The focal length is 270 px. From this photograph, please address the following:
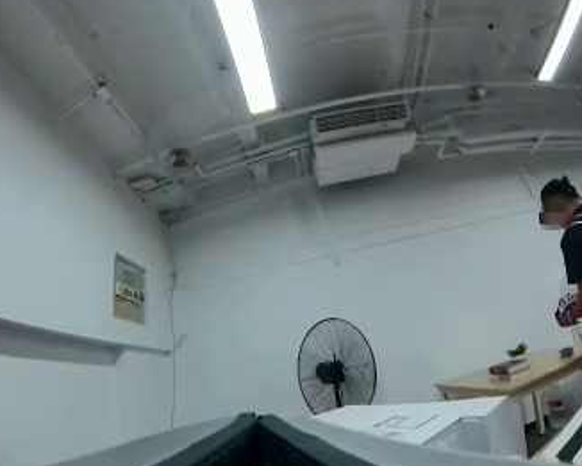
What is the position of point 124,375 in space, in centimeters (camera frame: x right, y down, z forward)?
(-139.9, 116.8, 177.3)

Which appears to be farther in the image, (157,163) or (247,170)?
(247,170)

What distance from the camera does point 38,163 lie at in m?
1.377

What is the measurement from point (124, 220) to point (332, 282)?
216.2cm

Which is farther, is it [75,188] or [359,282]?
[359,282]

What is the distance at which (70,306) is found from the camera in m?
1.396

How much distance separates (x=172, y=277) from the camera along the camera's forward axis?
292.2cm

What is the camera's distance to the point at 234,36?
1.479 meters

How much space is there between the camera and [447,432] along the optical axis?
8.57 inches

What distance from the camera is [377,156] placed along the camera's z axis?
2.759 metres

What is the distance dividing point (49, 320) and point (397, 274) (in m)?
2.972

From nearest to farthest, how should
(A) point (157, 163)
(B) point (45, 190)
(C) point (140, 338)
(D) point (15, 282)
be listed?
(D) point (15, 282), (B) point (45, 190), (C) point (140, 338), (A) point (157, 163)

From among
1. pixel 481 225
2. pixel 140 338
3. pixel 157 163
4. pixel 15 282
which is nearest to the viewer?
pixel 15 282

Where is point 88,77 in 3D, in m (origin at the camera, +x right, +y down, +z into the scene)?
(-1.361, -1.166, 1.502)

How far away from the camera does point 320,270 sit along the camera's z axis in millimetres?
2779

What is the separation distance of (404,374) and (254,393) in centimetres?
146.8

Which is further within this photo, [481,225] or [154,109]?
[481,225]

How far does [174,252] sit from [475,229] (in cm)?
351.5

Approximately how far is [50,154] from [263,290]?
7.385 feet

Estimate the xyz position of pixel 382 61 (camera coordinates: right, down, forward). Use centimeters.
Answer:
(91.1, -169.2, 246.8)

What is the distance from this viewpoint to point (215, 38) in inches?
71.57

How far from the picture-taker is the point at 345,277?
2723mm

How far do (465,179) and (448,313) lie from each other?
1671mm
